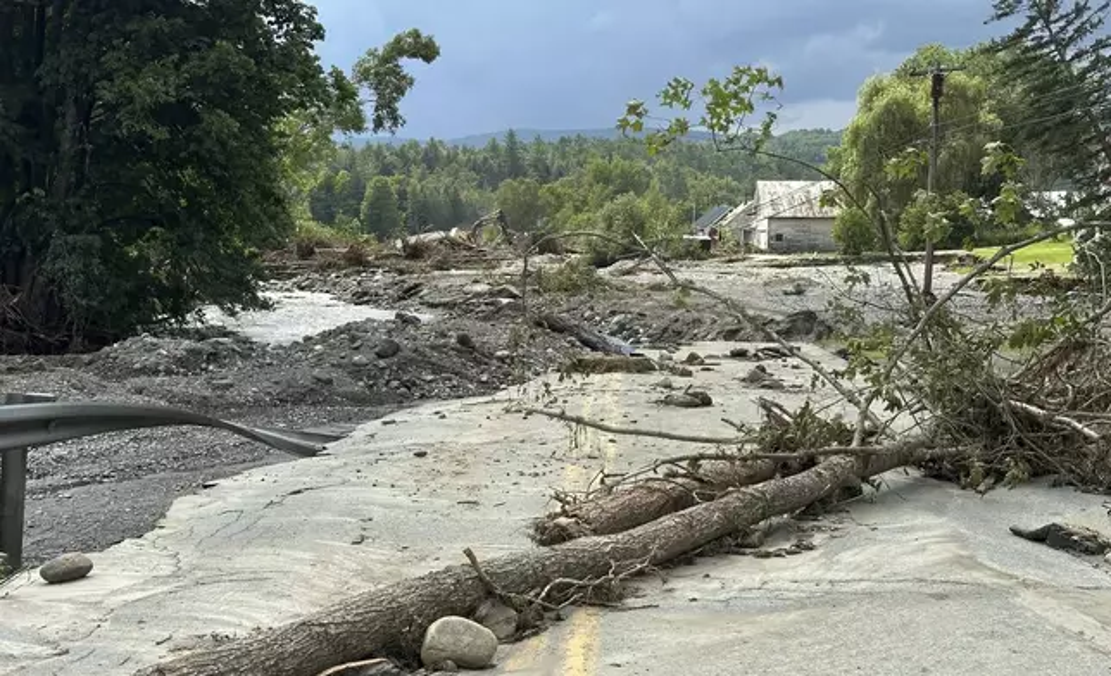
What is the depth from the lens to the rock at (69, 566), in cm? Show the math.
Opposite edges: (38, 572), (93, 563)
Real span across the view ≈ 29.0 cm
Apparent span = √((93 - 38)² + (572 - 563)²) = 56 px
Focal length ≈ 1090 px
Depth = focal length × real span / apparent span = 1090 × 29.0 / 56 = 564.5 cm
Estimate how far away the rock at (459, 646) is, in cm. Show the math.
Opposite edges: (421, 642), (499, 642)
Real span across the view ≈ 33.5 cm
Apparent span = 499 - 421 = 78 px
Depth = focal length × real span / apparent span = 1090 × 33.5 / 78 = 468.1 cm
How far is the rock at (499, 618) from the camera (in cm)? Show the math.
Opposite edges: (481, 604), (516, 633)
Real span across the view ≈ 21.6 cm
Apparent span = √((516 - 481)² + (633 - 604)²) = 45 px
Depth = focal length × real span / apparent span = 1090 × 21.6 / 45 = 523.2 cm
